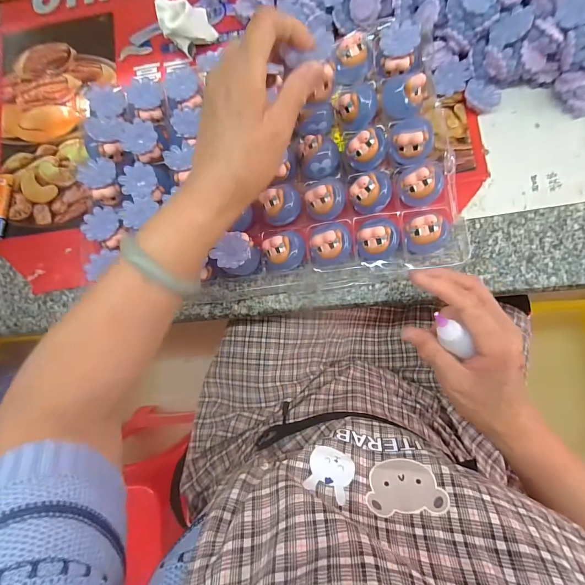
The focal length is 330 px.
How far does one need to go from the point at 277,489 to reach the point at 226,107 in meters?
0.248

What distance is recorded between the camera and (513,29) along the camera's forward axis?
318mm

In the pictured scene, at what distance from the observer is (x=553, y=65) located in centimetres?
33.3

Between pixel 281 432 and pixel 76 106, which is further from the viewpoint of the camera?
pixel 76 106

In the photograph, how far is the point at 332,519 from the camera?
0.182 meters

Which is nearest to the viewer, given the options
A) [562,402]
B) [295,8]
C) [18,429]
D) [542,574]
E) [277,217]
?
[542,574]

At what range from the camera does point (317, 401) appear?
404mm

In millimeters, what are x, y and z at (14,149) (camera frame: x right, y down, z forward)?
(-354, -182, 418)

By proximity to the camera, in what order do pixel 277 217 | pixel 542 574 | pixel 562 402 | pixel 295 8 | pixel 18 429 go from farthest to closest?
pixel 562 402, pixel 295 8, pixel 277 217, pixel 18 429, pixel 542 574

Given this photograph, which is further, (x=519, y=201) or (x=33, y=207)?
(x=33, y=207)

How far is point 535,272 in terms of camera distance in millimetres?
330

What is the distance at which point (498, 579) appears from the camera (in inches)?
7.00

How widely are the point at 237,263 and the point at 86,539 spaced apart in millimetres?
216

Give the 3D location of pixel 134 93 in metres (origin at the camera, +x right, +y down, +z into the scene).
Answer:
(-0.171, -0.215, 0.355)

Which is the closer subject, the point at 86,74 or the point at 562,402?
the point at 86,74

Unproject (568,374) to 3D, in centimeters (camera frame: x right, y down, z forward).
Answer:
(84.4, 25.0, 100.3)

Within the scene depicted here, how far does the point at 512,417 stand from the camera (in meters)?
0.251

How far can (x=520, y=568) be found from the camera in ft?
0.595

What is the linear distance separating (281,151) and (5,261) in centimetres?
38.7

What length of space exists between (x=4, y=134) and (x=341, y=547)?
57.6cm

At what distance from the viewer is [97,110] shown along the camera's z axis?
35.4 cm

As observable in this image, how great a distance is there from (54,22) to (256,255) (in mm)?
444

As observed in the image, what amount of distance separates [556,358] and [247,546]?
1210mm
